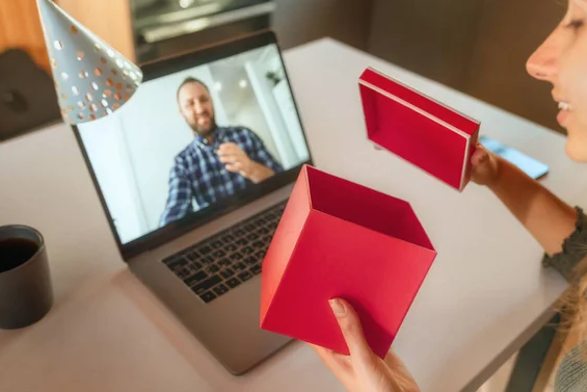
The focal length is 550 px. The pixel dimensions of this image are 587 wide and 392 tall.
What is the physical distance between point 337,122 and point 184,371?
62 cm

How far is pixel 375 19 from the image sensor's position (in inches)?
104

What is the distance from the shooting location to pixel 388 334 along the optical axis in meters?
0.53

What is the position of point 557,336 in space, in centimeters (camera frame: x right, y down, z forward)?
(40, 21, 82)

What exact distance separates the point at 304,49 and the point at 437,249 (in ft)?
2.41

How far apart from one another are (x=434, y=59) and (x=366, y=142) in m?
1.60

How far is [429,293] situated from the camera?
27.6 inches

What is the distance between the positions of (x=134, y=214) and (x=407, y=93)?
388 millimetres

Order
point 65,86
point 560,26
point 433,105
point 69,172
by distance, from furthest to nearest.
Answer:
point 69,172
point 433,105
point 560,26
point 65,86

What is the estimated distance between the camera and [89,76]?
45cm

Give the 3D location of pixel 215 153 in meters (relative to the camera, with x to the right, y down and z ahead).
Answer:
(-0.11, -0.06, 0.77)

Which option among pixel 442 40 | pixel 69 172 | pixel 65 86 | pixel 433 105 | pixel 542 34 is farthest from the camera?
pixel 442 40

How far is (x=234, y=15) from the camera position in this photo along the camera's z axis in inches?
87.2

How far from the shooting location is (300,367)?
2.01 ft

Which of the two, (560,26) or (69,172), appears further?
(69,172)

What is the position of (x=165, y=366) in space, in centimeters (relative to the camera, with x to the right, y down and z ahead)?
(-14, 19, 60)

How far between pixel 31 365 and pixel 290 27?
2060mm

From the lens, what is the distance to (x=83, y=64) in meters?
0.44

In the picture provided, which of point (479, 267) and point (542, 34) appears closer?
point (479, 267)

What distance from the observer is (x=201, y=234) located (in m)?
0.77

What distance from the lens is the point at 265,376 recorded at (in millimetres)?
599

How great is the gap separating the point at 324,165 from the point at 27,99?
2.71 ft

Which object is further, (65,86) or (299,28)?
(299,28)
